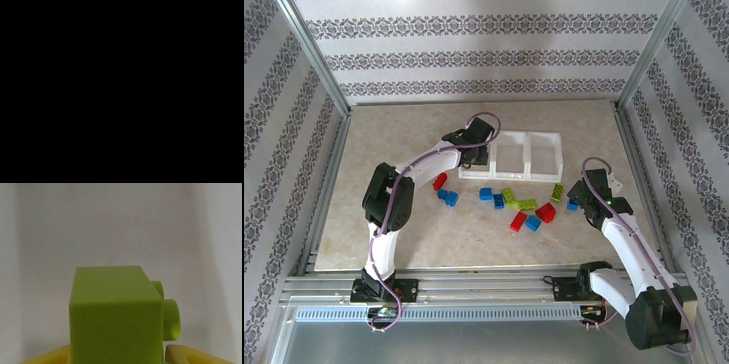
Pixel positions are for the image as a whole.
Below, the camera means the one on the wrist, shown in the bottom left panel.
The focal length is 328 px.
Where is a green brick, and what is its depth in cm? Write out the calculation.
Pixel: (114, 332)
Edge pixels: (71, 352), (162, 352)
Size in the image = 162 - 71 = 91 px
Real size ≈ 1.9 cm
Distance = focal length × real size / size in the image = 328 × 1.9 / 91 = 6.8 cm
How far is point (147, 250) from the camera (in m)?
0.18
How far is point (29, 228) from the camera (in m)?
0.18
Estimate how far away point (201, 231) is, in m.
0.17
